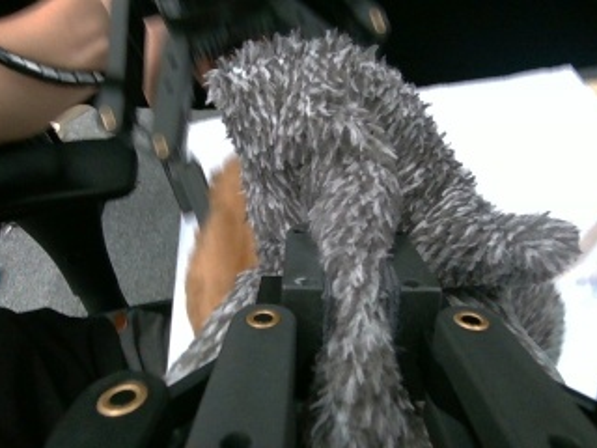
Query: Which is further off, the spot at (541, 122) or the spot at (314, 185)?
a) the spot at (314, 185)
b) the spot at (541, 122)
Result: b)
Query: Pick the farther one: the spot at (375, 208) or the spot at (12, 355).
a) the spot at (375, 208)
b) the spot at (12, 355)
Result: b)
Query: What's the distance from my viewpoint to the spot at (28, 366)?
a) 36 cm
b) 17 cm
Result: a)
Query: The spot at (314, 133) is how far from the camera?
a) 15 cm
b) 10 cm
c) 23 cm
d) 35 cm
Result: b)
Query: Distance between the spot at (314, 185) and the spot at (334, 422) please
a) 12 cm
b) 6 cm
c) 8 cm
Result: b)
